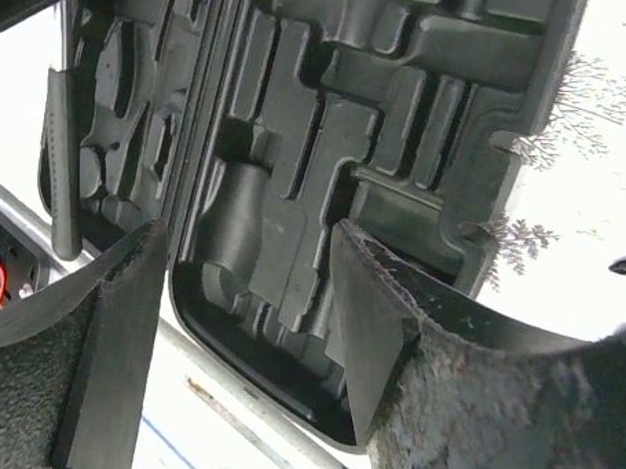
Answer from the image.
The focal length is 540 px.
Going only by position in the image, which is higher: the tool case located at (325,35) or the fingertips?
the tool case located at (325,35)
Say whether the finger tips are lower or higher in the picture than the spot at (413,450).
higher
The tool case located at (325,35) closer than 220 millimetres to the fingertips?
yes
